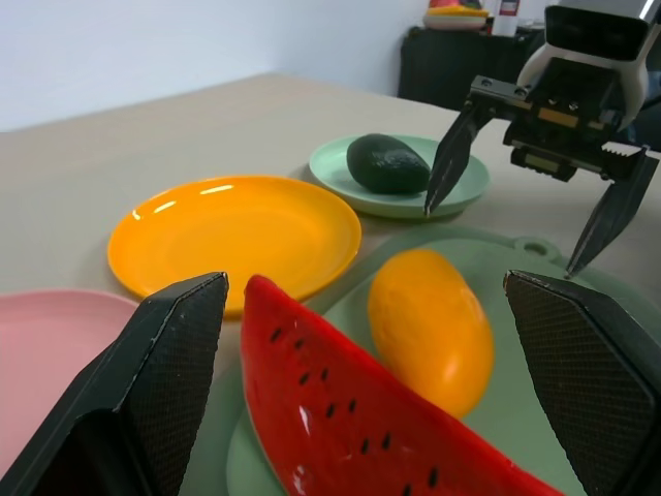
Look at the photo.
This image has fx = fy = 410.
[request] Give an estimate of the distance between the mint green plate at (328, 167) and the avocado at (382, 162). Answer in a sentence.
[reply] I'd say 9.6 centimetres.
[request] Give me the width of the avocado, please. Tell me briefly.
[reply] About 7.6 centimetres across.
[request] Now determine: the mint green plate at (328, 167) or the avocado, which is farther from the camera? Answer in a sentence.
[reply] The mint green plate, it's more distant.
